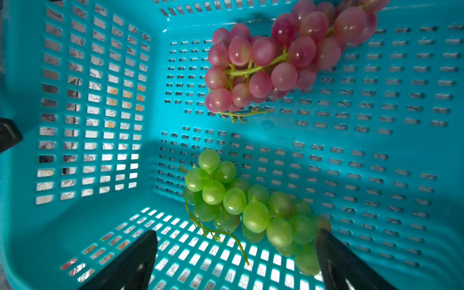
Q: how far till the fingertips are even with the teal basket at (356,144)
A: Around 7.0 cm to go.
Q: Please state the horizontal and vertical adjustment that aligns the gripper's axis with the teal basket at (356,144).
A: Go 11.0 cm to the right and 2.4 cm up.
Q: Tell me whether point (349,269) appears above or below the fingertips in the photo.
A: In the photo, point (349,269) is below the fingertips.
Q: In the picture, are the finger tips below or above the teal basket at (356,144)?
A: The finger tips appear below the teal basket at (356,144) in the picture.
